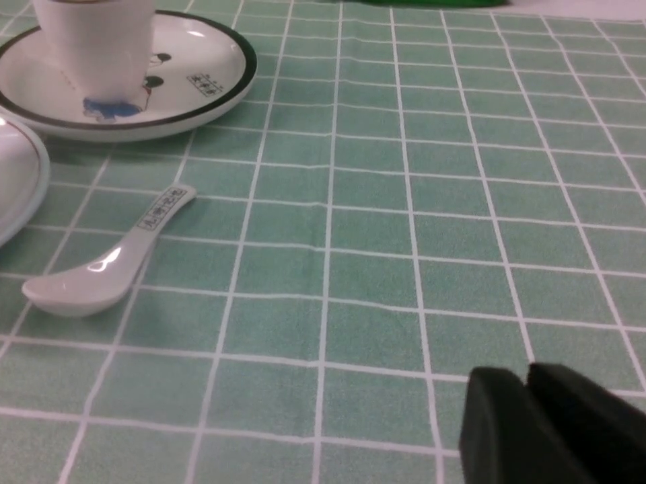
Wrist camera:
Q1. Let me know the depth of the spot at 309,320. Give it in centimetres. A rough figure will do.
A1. 29 centimeters, roughly.

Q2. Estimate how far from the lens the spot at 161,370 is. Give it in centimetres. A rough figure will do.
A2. It's roughly 27 centimeters from the lens.

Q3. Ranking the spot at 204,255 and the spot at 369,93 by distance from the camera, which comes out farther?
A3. The spot at 369,93 is further.

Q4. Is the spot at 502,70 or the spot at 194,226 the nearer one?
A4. The closer one is the spot at 194,226.

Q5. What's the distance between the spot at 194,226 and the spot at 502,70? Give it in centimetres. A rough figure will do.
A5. Best guess: 31 centimeters.

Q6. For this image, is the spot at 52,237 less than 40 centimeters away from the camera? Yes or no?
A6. yes

